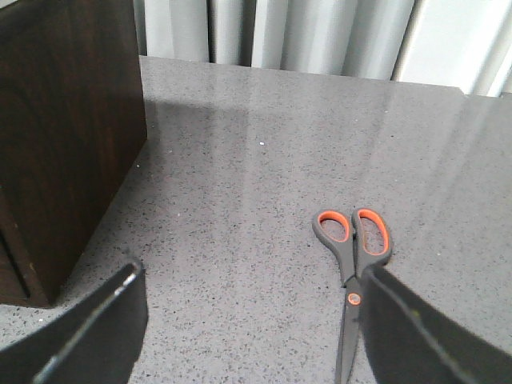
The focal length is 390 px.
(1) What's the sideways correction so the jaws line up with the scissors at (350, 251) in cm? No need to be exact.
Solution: Right: 9 cm.
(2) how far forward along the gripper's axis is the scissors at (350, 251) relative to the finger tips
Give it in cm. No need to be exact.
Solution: About 22 cm.
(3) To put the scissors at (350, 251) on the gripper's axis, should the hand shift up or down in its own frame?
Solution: Down.
